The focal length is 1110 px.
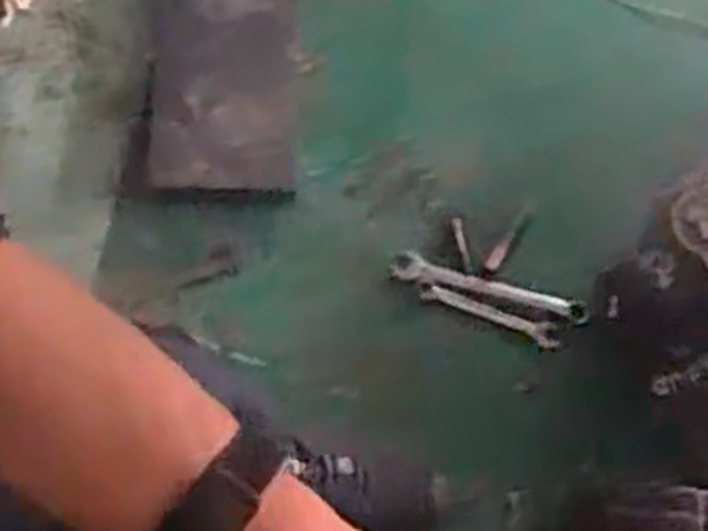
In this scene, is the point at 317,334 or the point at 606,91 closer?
the point at 317,334

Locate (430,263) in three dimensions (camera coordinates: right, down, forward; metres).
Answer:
(0.079, -0.002, 1.147)

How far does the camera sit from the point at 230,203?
3.798 feet

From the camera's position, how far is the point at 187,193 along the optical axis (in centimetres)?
116.1

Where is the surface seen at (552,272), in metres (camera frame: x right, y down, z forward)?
(0.204, 0.007, 1.149)

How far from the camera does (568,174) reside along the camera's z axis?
3.921 ft

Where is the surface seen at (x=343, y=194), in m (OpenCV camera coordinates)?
(-0.012, -0.075, 1.173)

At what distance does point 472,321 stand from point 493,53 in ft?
1.069

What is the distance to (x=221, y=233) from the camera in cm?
114.2

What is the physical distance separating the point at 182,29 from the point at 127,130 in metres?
0.128

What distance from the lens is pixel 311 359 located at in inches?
43.01

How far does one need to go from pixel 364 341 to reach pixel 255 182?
20.7 centimetres

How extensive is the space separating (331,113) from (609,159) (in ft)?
1.009

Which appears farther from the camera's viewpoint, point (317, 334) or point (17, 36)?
point (17, 36)

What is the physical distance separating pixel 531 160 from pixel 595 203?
0.276 ft

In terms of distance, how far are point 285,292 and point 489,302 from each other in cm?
20.6

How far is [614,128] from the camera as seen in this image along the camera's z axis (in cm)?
121.5

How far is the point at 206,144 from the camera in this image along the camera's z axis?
1.179 meters

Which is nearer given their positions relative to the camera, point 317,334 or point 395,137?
point 317,334

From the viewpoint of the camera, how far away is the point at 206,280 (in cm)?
111.8

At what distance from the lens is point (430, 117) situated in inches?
48.18
